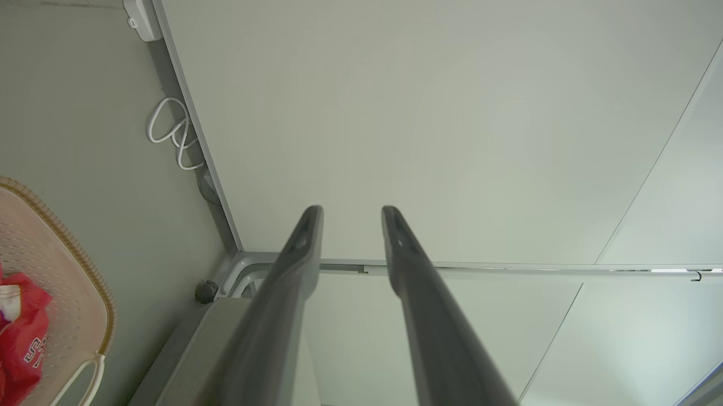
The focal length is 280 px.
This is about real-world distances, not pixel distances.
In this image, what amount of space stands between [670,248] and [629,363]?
2.159ft

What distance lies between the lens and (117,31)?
1.777 ft

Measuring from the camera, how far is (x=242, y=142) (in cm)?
72.7

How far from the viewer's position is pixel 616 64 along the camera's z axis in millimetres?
575

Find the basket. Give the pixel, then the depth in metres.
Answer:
[85, 282], 0.355 metres

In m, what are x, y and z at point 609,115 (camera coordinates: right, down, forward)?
(0.586, -0.186, 0.633)

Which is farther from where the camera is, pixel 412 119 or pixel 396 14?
pixel 412 119

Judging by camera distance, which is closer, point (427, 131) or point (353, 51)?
point (353, 51)

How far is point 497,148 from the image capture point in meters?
0.696

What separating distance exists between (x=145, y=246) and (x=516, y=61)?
3.066 ft

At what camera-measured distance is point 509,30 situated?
21.95 inches

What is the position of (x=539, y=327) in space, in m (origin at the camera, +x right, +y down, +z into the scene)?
(0.674, 0.509, 1.026)

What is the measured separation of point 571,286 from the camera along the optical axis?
909mm

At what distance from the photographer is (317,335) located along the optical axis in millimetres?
1191

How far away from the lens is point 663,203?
73.2 cm

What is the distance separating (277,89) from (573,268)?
1048mm

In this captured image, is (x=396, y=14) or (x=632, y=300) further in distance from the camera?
(x=632, y=300)

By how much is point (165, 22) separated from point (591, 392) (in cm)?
213.8
